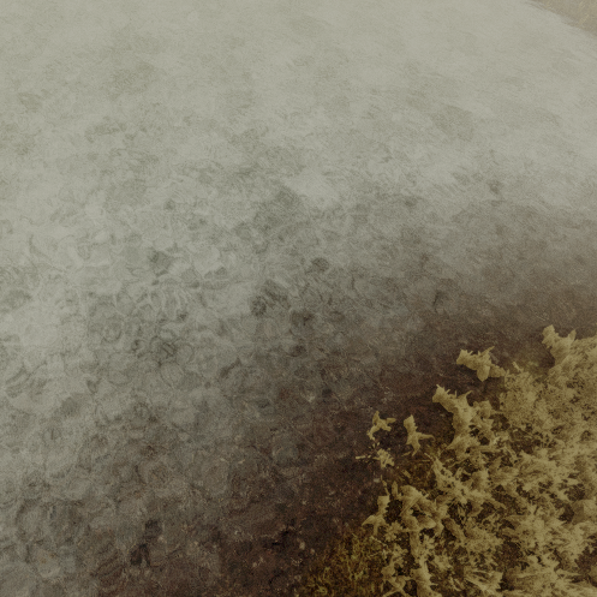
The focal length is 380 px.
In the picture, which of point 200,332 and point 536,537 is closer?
point 536,537

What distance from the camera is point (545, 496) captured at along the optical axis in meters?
4.35

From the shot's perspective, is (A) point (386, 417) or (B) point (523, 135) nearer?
(A) point (386, 417)

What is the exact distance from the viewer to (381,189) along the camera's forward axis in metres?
7.47

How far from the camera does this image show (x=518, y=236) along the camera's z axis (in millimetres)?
7087

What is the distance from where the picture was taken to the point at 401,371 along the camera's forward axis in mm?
5294

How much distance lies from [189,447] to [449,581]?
10.3ft

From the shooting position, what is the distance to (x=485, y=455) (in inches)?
188

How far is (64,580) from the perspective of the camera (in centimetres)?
365

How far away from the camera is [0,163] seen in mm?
6959

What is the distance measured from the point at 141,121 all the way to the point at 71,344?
5.22 meters

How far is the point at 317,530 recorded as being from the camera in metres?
4.12

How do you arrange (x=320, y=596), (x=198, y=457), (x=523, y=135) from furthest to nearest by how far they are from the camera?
1. (x=523, y=135)
2. (x=198, y=457)
3. (x=320, y=596)

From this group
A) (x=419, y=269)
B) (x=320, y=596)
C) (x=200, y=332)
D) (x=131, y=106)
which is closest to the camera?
(x=320, y=596)

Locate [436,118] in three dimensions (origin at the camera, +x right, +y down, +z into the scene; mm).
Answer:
(3182, -4151, 9121)

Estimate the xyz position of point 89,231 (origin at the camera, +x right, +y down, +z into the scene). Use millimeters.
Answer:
(-3446, -1099, 6234)

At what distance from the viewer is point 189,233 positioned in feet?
20.9

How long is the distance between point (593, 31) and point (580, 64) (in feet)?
7.27

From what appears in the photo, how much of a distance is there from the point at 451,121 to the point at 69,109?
8.42 m

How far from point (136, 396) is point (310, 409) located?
2209 millimetres

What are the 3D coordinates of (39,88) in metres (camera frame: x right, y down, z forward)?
(-5.73, -4.62, 8.39)

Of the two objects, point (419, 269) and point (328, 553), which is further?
point (419, 269)

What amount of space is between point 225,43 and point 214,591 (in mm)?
11677
